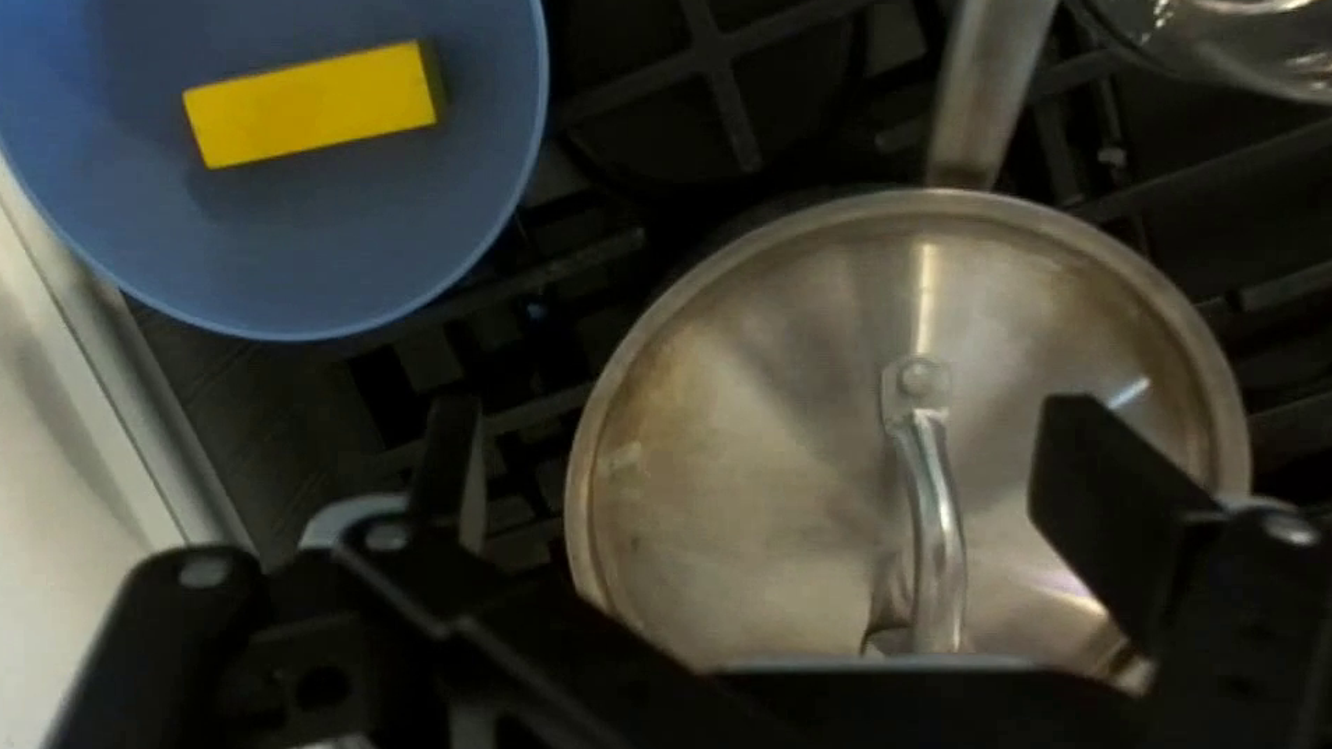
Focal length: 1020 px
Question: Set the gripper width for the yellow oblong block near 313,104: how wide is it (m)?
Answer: 0.028 m

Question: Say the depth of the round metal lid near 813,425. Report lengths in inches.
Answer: 12.0 in

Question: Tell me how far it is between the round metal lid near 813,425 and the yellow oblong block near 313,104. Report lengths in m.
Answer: 0.190 m

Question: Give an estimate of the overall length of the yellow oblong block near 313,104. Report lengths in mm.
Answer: 83 mm

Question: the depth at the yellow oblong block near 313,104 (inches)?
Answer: 13.3 in

